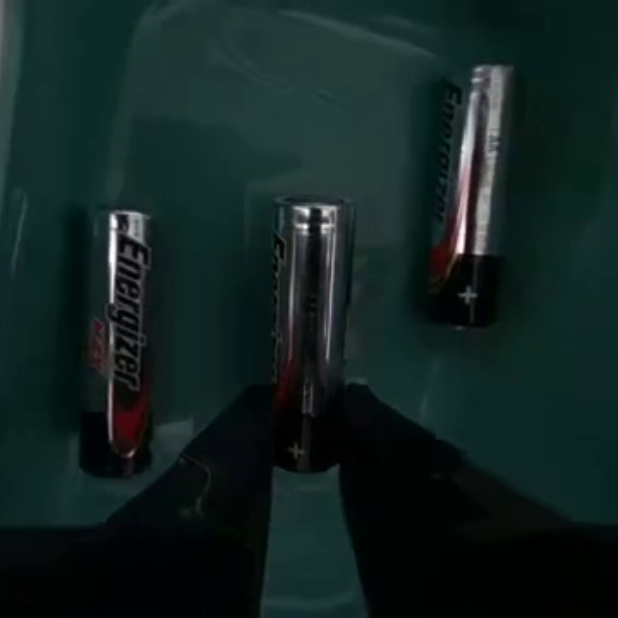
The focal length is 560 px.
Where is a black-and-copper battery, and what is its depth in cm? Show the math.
Position in the image: (467, 263)
Edge pixels: (460, 327), (478, 66)
Apparent size = √((478 - 460)² + (327 - 66)²) = 262 px
Actual size ≈ 5.0 cm
Distance from the camera = focal length × actual size / apparent size = 560 × 5.0 / 262 = 10.7 cm
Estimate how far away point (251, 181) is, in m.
0.110
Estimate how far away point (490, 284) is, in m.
0.111
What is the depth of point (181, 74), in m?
0.103
